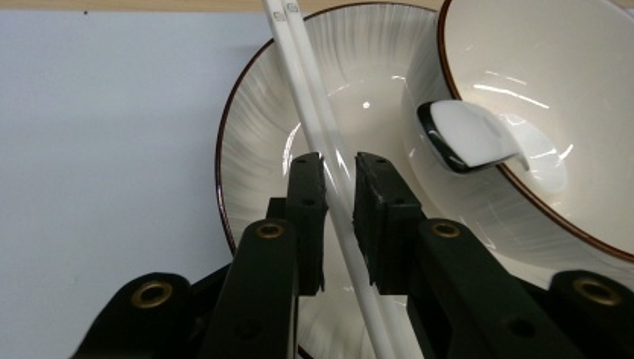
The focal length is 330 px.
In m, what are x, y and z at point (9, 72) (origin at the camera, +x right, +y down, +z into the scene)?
(-0.137, -0.048, 0.147)

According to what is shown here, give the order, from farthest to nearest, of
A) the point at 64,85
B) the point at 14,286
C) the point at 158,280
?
the point at 64,85
the point at 14,286
the point at 158,280

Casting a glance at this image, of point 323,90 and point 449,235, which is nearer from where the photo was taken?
point 449,235

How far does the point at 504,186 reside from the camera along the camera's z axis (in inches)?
3.42

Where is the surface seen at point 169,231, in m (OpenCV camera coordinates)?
(-0.060, 0.021, 0.134)

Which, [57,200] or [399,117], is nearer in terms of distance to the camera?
[57,200]

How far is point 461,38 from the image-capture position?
0.13m

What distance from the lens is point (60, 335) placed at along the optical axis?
113mm

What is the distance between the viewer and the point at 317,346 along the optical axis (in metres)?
0.10

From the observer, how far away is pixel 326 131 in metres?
0.12

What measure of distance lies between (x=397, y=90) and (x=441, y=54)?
0.268 ft

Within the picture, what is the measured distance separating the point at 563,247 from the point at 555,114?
0.306 feet

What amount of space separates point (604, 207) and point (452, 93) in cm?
10.1

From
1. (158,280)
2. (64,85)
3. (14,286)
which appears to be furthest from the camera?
(64,85)

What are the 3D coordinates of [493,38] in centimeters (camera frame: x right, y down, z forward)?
(7.6, -6.0, 14.1)

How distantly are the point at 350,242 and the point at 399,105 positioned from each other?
0.10 m

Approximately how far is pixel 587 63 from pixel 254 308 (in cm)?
17.2

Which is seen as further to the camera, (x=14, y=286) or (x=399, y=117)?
(x=399, y=117)

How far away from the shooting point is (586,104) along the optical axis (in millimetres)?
147

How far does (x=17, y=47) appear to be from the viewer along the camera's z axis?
0.498 ft

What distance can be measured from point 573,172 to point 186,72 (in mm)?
191

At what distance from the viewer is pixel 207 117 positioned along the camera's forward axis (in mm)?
158

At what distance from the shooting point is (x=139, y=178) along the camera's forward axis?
141 mm
